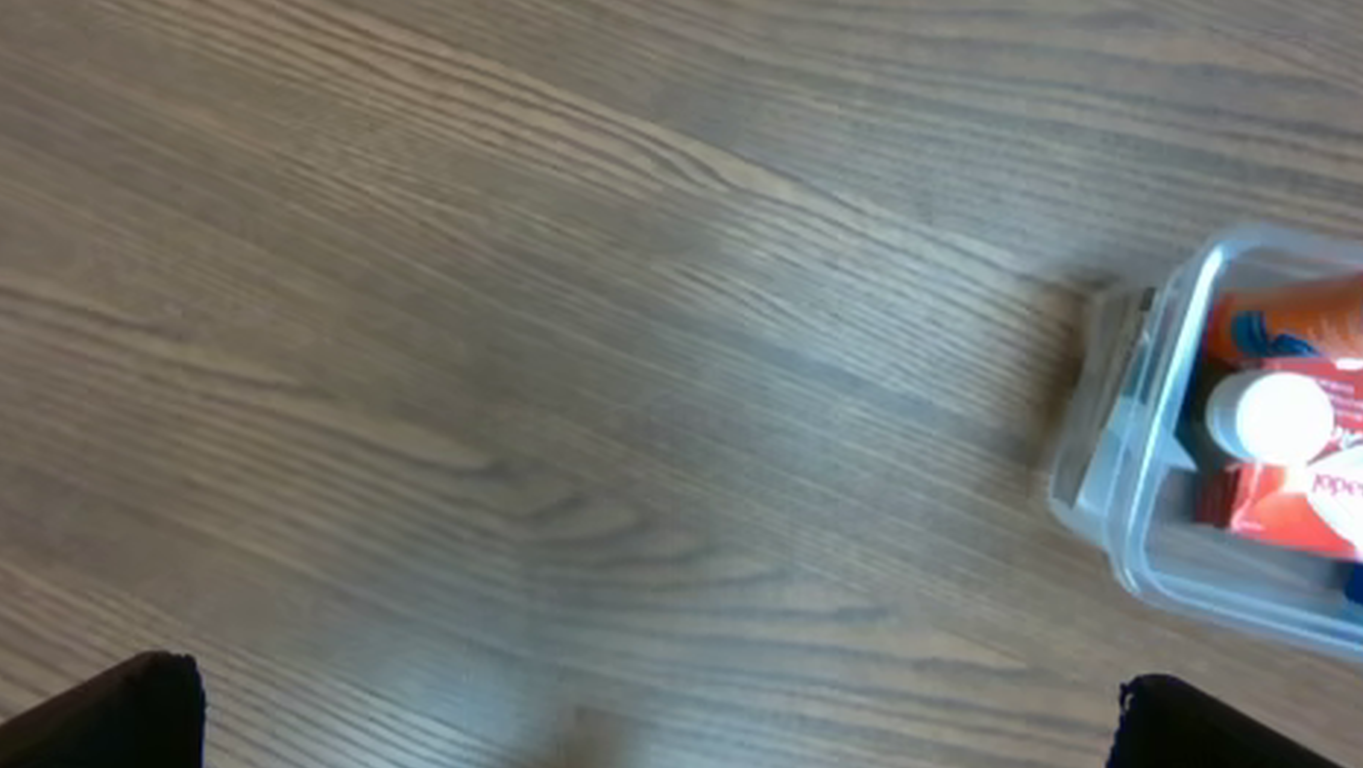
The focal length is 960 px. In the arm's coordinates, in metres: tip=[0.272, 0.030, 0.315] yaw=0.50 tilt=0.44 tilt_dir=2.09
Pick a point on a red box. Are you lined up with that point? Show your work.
Red box: at (1326, 505)
Where the gripper would land: (657, 437)
Offset right in the picture ≈ 0.270 m
Offset up in the picture ≈ -0.020 m
Picture right, in the arm's axes = (cos(yaw), sin(yaw)) = (cos(0.50), sin(0.50)) = (0.878, 0.479)
Picture up, in the arm's axes = (-sin(yaw), cos(yaw)) = (-0.479, 0.878)
Move = offset right · picture right + offset up · picture up = 0.270 · (0.878, 0.479) + (-0.020) · (-0.479, 0.878) = (0.247, 0.112) m
Target = tip + move = (0.272, 0.030) + (0.247, 0.112) = (0.519, 0.142) m
Length of the move = √(0.247² + 0.112²) = 0.271 m
Lined up (within 0.02 m)? 0.271 ≥ 0.02, so no
